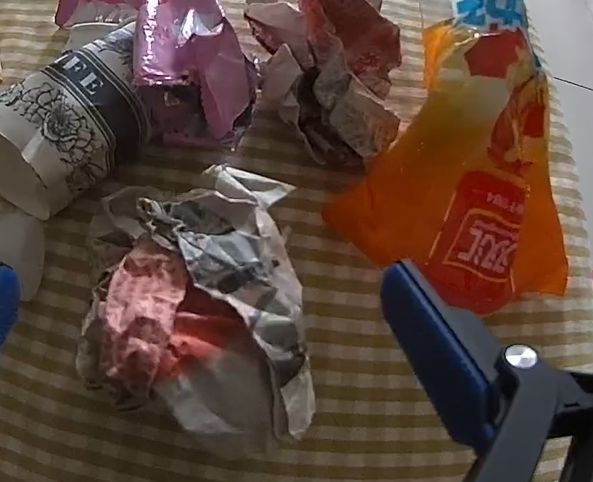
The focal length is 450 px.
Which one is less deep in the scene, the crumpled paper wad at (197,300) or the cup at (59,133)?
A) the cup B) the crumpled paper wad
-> B)
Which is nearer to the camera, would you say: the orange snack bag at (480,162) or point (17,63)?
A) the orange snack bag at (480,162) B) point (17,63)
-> A)
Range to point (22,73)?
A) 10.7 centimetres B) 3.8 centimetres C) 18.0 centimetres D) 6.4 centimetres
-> C)
